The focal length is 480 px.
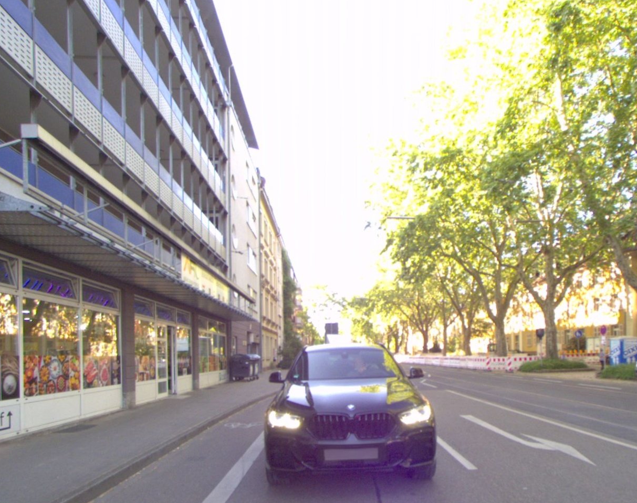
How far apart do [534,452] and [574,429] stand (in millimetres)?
2605

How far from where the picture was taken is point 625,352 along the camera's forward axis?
2684 cm

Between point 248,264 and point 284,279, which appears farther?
point 284,279

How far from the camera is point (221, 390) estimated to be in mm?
18900

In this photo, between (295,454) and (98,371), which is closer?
(295,454)

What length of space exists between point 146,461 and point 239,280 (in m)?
21.6

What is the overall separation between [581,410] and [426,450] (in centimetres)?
891

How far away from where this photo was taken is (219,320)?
22.3m

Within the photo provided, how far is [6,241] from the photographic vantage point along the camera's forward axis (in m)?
7.34

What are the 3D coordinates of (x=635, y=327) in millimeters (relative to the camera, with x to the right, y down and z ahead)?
(28431, 6700, 40522)

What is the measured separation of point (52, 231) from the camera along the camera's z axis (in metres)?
6.73

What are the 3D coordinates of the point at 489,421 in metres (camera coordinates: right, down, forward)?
(3.94, 3.86, 10.14)

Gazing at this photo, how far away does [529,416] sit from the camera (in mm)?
10757

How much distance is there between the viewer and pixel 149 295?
44.7 feet

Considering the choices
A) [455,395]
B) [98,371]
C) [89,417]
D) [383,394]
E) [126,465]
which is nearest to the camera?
[383,394]

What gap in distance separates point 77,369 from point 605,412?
12.2m

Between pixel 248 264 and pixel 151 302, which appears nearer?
pixel 151 302

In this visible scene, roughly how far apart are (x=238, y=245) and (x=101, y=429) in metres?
18.8

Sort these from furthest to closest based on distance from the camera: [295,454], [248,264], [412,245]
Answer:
[412,245], [248,264], [295,454]

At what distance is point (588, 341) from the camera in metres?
42.1

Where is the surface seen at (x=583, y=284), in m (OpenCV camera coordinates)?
(29.04, 3.65, 50.80)

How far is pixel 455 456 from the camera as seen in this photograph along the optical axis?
6913 mm

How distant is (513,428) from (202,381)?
13360mm
